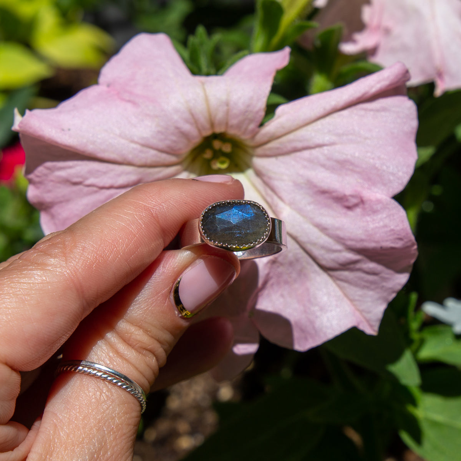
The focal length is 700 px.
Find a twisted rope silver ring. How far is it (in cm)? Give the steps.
Position in the image: (105, 376)
Opposite edges: (63, 362), (145, 394)
Apparent size = sqrt((145 - 63)^2 + (394 - 362)^2) = 88 px
Real size ≈ 1.8 cm
Distance from the camera = focal length * real size / apparent size = 700 * 1.8 / 88 = 14.3 cm
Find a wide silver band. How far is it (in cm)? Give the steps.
Position in the image: (251, 253)
Opposite edges: (180, 236), (286, 242)
Apparent size = sqrt((286 - 180)^2 + (242 - 236)^2) = 106 px
Real size ≈ 2.2 cm
Distance from the camera = focal length * real size / apparent size = 700 * 2.2 / 106 = 14.5 cm
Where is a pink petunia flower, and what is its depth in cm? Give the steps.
Position in the image: (272, 166)
Opposite edges: (25, 113), (415, 249)
Apparent size = sqrt((415 - 25)^2 + (249 - 113)^2) = 413 px
Real size ≈ 8.8 cm
Distance from the camera = focal length * real size / apparent size = 700 * 8.8 / 413 = 14.9 cm
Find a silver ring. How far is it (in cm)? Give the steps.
Position in the image: (237, 229)
Opposite edges: (185, 225), (286, 234)
Apparent size = sqrt((286 - 185)^2 + (234 - 225)^2) = 101 px
Real size ≈ 2.0 cm
Distance from the camera = focal length * real size / apparent size = 700 * 2.0 / 101 = 13.9 cm
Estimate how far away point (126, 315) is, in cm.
14.5
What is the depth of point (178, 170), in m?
0.165
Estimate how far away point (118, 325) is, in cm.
14.4
